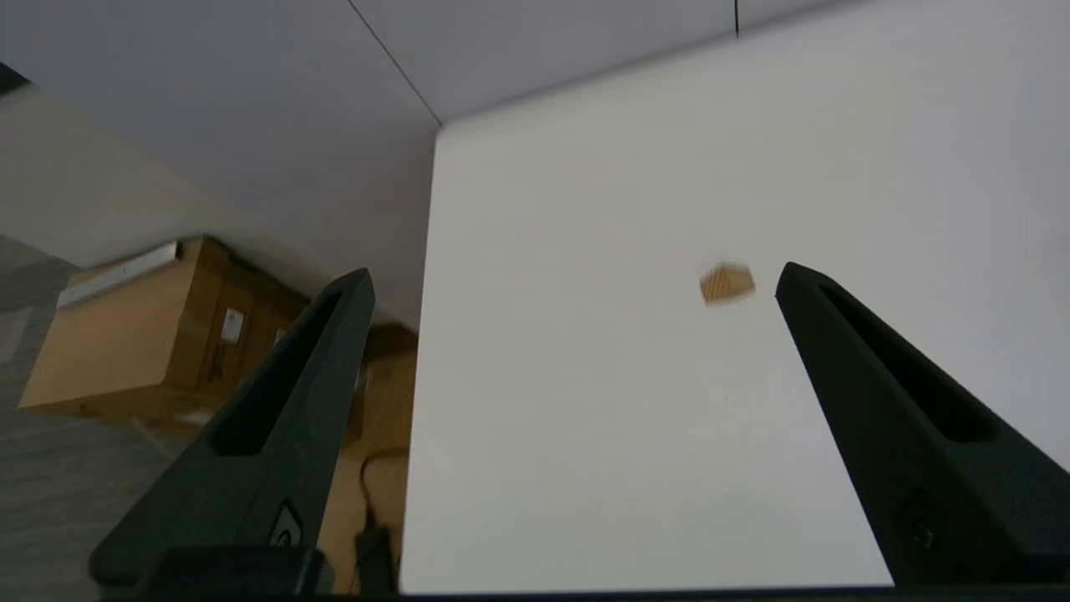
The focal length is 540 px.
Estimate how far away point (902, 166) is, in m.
0.50
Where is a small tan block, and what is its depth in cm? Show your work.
Pixel: (726, 283)
Opposite edges: (701, 290), (751, 273)
Span in pixels = sqrt((751 - 701)^2 + (290 - 273)^2) = 53 px
Real span: about 4.8 cm
Depth = focal length * real span / span in pixels = 540 * 4.8 / 53 = 48.9 cm
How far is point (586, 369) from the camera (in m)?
0.53
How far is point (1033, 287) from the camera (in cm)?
42.8
